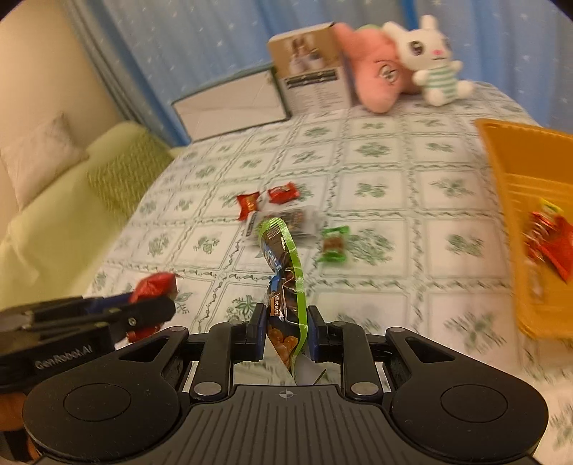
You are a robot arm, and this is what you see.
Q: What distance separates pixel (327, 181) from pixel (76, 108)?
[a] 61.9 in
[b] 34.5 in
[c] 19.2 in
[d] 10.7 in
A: a
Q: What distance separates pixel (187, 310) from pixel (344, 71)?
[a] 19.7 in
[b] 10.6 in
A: a
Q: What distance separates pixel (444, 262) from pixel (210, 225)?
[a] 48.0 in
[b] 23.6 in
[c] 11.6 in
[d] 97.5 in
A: c
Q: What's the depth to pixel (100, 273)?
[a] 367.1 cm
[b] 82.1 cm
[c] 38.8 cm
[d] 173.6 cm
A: c
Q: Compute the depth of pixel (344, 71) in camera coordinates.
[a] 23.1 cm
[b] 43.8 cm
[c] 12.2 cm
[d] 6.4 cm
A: b
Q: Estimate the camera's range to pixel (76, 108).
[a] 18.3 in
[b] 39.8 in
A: b
